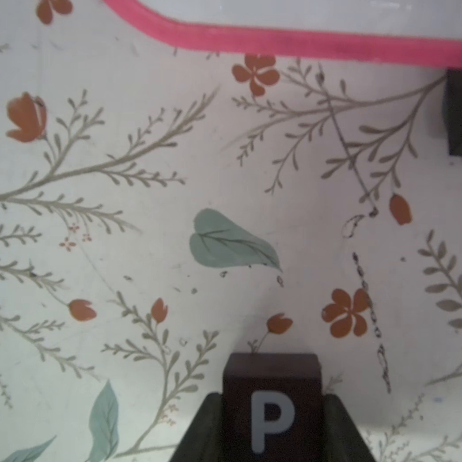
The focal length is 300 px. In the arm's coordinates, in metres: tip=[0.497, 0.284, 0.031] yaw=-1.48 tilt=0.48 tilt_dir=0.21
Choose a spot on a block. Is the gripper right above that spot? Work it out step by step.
Block: at (271, 384)
Where the gripper would land: (274, 415)
Offset right in the picture ≈ 0.000 m
Offset up in the picture ≈ 0.012 m
Picture right, in the arm's axes = (cos(yaw), sin(yaw)) = (cos(-1.48), sin(-1.48)) = (0.091, -0.996)
Picture up, in the arm's axes = (-sin(yaw), cos(yaw)) = (0.996, 0.091)
Move = offset right × picture right + offset up × picture up = 0.000 × (0.091, -0.996) + 0.012 × (0.996, 0.091) = (0.012, 0.001) m
Target = tip + move = (0.497, 0.284) + (0.012, 0.001) = (0.509, 0.285) m
Distance to move = √(0.012² + 0.001²) = 0.012 m
Lined up (within 0.02 m)? 0.012 < 0.02, so yes
